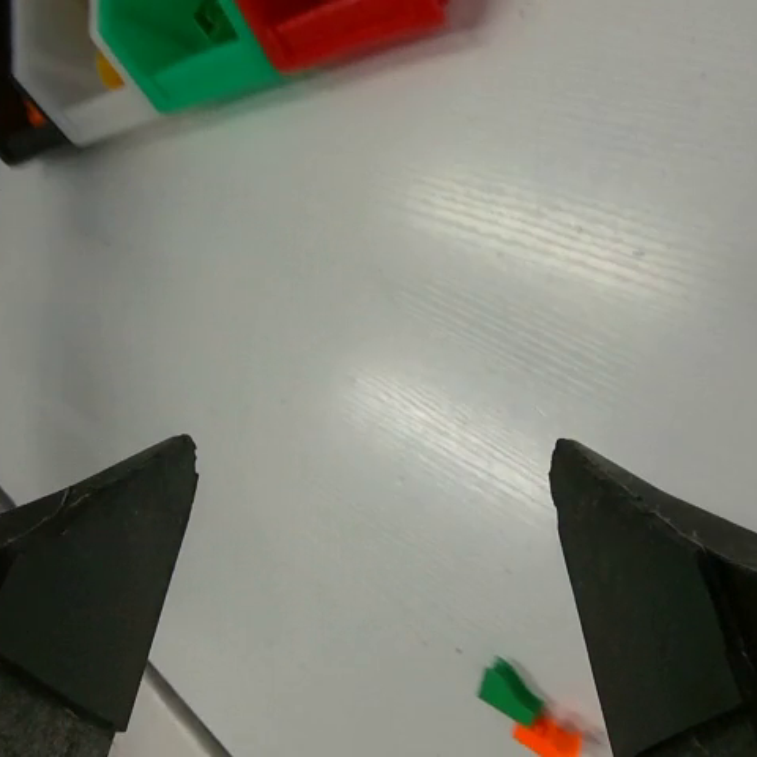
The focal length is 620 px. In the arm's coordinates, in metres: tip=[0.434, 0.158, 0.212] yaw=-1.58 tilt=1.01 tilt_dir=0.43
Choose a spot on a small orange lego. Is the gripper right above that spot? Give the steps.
Small orange lego: pixel (549, 732)
Spot straight below the gripper: (606, 413)
Gap right in the image ~ -0.024 m
Gap up in the image ~ -0.167 m
Image right, in the arm's axes = (cos(yaw), sin(yaw)) = (cos(-1.58), sin(-1.58)) = (-0.009, -1.000)
Image up, in the arm's axes = (-sin(yaw), cos(yaw)) = (1.000, -0.009)
Move = gap right * image right + gap up * image up = -0.024 * (-0.009, -1.000) + (-0.167) * (1.000, -0.009) = (-0.167, 0.026) m
New position = tip + move = (0.434, 0.158) + (-0.167, 0.026) = (0.267, 0.184) m
Length of the move = sqrt((-0.167)**2 + 0.026**2) = 0.169 m
Lined up (within 0.02 m)? 0.169 >= 0.02, so no
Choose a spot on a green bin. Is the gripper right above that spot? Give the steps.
Green bin: pixel (199, 67)
Spot straight below the gripper: (606, 413)
Gap right in the image ~ -0.253 m
Gap up in the image ~ 0.226 m
Image right, in the arm's axes = (cos(yaw), sin(yaw)) = (cos(-1.58), sin(-1.58)) = (-0.009, -1.000)
Image up, in the arm's axes = (-sin(yaw), cos(yaw)) = (1.000, -0.009)
Move = gap right * image right + gap up * image up = -0.253 * (-0.009, -1.000) + 0.226 * (1.000, -0.009) = (0.228, 0.251) m
New position = tip + move = (0.434, 0.158) + (0.228, 0.251) = (0.662, 0.409) m
Length of the move = sqrt(0.228**2 + 0.251**2) = 0.339 m
Lined up (within 0.02 m)? 0.339 >= 0.02, so no
